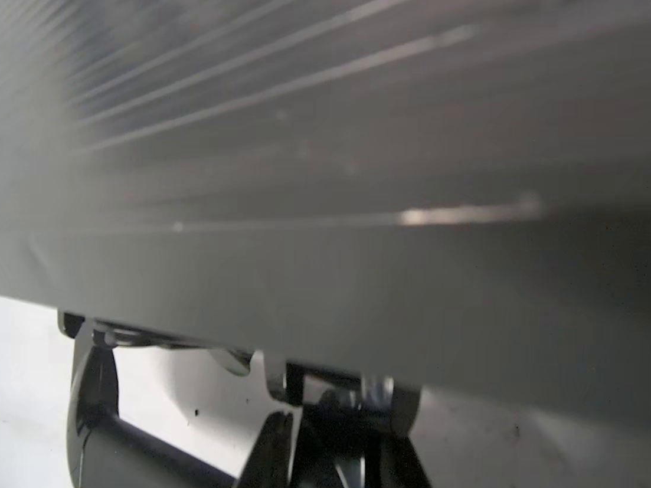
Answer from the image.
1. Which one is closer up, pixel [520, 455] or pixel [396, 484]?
pixel [396, 484]
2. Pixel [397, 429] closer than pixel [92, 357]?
yes
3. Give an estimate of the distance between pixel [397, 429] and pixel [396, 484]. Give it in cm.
1.3cm
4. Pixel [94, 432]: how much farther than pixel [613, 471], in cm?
5.3cm
